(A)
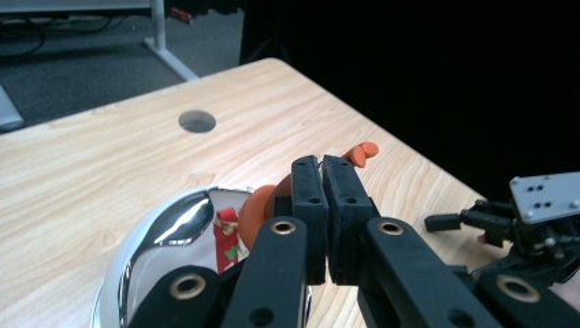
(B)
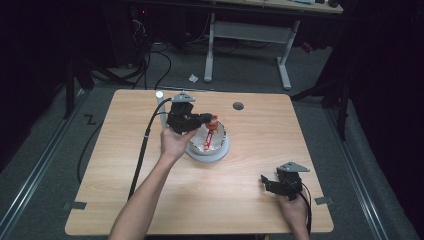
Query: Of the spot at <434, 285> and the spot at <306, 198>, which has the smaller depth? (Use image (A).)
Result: spot at <434, 285>
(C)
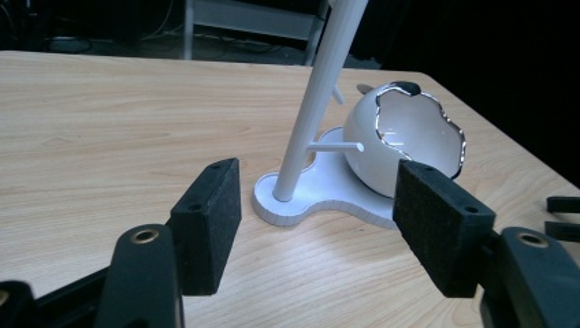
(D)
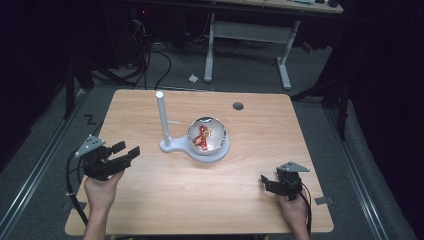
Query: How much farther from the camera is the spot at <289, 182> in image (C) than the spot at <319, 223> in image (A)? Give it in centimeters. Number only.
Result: 21.9
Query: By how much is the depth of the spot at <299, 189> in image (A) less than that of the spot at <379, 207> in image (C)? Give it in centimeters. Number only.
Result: 26.3
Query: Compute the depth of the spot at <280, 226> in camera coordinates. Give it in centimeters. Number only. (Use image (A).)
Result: 7.6
